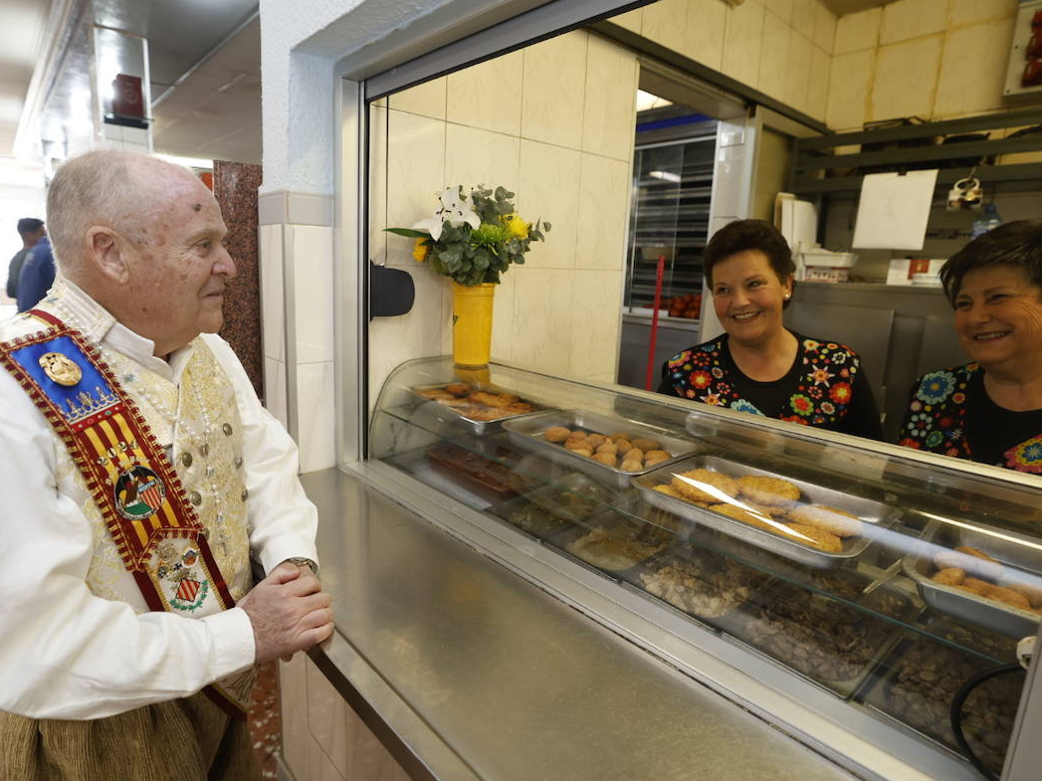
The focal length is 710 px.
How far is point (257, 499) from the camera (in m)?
1.43
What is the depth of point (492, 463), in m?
1.67
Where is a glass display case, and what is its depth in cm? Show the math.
Pixel: (757, 537)
Opposite edges: (380, 395), (1031, 636)
Apparent span = sqrt((1031 - 380)^2 + (636 - 395)^2) = 694 px
Physical span: about 115.3 cm
Depth = focal length * physical span / apparent span = 710 * 115.3 / 694 = 118.0 cm
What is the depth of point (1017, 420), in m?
1.61
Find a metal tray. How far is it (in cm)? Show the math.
Pixel: (763, 537)
Opposite edges: (632, 483), (878, 531)
Apparent span = sqrt((878 - 632)^2 + (531 - 483)^2) = 251 px
Physical span: about 40.6 cm
Depth = focal length * physical span / apparent span = 710 * 40.6 / 251 = 114.8 cm
